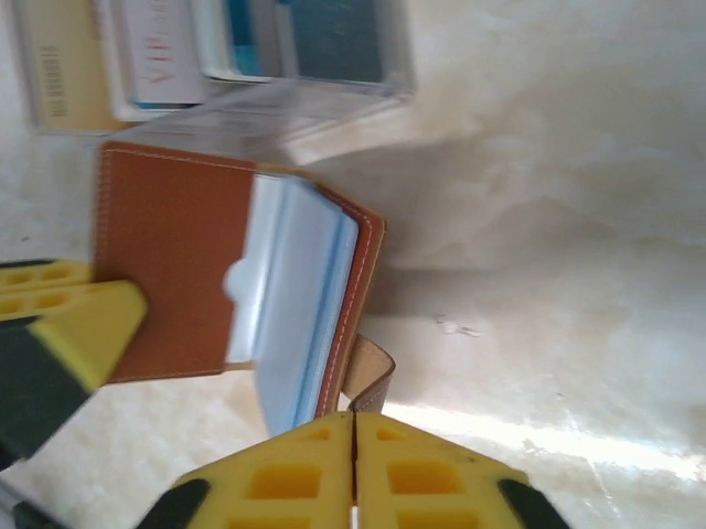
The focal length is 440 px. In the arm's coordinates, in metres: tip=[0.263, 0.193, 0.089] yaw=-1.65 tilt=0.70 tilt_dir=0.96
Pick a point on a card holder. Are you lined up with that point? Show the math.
Card holder: at (172, 212)
Spot straight below the gripper: (482, 346)
Offset right in the picture: about -0.105 m
Offset up in the picture: about 0.048 m
Picture right, in the arm's axes = (cos(yaw), sin(yaw)) = (cos(-1.65), sin(-1.65)) = (-0.079, -0.997)
Picture up, in the arm's axes = (-sin(yaw), cos(yaw)) = (0.997, -0.079)
Move = offset right * picture right + offset up * picture up = -0.105 * (-0.079, -0.997) + 0.048 * (0.997, -0.079) = (0.056, 0.101) m
New position = tip + move = (0.263, 0.193) + (0.056, 0.101) = (0.319, 0.294) m
Length of the move = sqrt(0.056^2 + 0.101^2) = 0.115 m
Lined up (within 0.02 m)? 0.115 >= 0.02, so no
